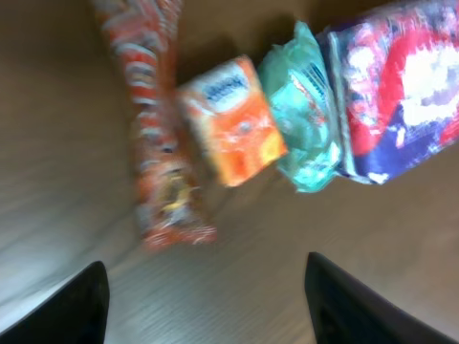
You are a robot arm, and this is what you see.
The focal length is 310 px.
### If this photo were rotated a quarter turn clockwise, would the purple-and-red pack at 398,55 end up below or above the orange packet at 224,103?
below

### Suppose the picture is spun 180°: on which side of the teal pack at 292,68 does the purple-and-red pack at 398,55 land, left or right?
left

